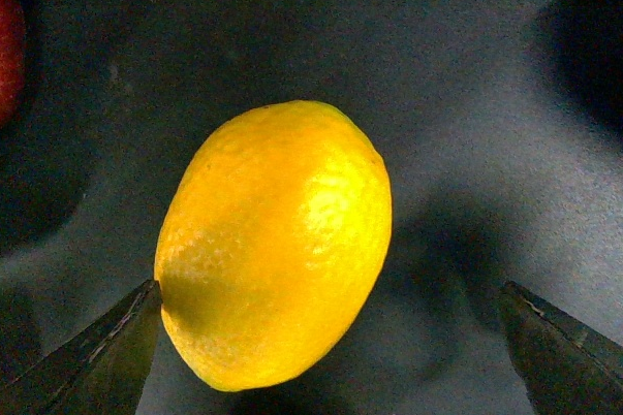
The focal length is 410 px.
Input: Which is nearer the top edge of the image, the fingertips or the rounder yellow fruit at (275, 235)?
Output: the rounder yellow fruit at (275, 235)
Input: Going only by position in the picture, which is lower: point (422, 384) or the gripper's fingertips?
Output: point (422, 384)
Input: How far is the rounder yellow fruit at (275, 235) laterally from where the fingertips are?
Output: left 1 centimeter
